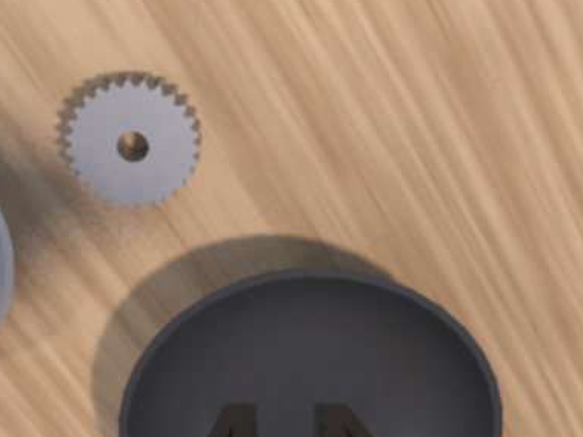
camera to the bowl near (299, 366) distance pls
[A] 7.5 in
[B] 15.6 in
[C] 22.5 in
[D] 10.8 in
D
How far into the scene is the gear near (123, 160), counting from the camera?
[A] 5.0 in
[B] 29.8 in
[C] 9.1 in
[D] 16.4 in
C
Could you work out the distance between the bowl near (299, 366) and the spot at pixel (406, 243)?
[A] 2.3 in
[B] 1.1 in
A
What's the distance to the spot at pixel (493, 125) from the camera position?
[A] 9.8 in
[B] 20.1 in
A
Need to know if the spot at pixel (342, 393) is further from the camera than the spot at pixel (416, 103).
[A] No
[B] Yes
B
